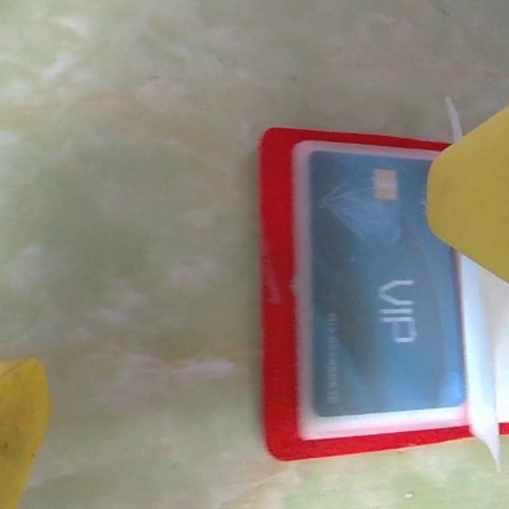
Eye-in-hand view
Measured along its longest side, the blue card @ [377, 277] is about four inches.
